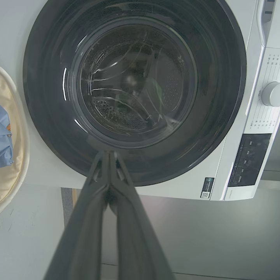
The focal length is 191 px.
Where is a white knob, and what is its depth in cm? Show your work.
Position in the image: (273, 94)
Edges: (272, 106), (276, 81)
Apparent span = sqrt((276 - 272)^2 + (106 - 81)^2) = 25 px
True span: about 5.4 cm
Distance from the camera = focal length * true span / apparent span = 191 * 5.4 / 25 = 41.3 cm
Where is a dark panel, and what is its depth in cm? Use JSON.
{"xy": [249, 159], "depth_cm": 49.0}
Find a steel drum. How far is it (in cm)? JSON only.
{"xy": [115, 110], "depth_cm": 49.9}
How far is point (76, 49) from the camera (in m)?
0.444
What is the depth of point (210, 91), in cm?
41.5
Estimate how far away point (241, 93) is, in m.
0.396
